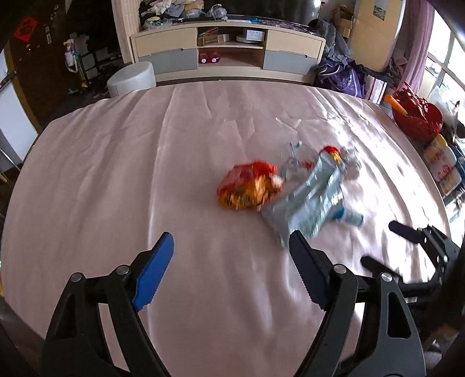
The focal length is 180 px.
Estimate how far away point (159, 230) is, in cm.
17.1
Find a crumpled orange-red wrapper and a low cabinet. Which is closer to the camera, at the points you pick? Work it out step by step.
Crumpled orange-red wrapper: pixel (246, 188), depth ≈ 16.9 cm
Low cabinet: pixel (226, 49), depth ≈ 121.4 cm
Depths: 16.9 < 121.4
Closer: crumpled orange-red wrapper
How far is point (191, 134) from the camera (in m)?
0.250
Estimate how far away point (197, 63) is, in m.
1.117
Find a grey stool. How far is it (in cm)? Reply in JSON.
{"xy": [130, 78], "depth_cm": 74.9}
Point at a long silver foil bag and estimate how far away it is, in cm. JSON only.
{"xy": [310, 199], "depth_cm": 17.1}
